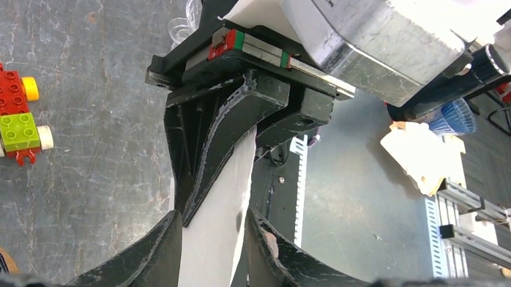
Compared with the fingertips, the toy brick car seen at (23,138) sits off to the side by 0.193 m to the left.
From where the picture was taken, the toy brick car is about 0.319 m away.
